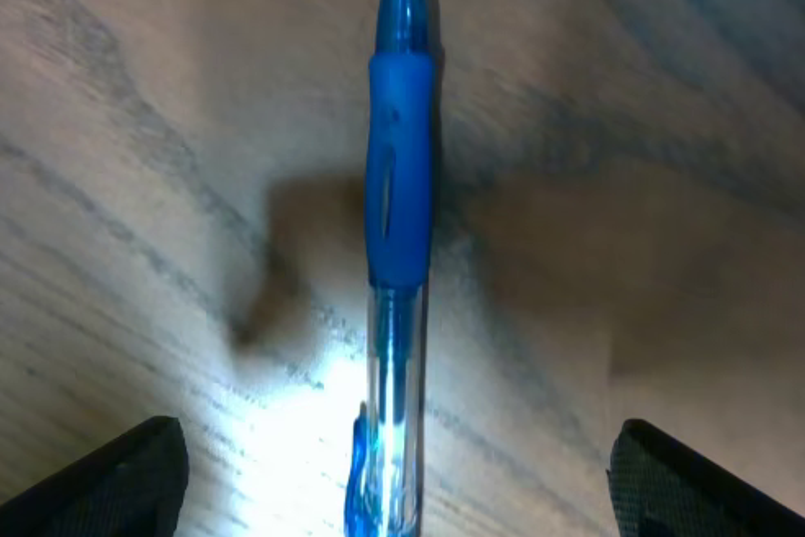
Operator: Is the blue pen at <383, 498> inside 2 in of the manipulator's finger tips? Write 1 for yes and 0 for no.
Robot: 1
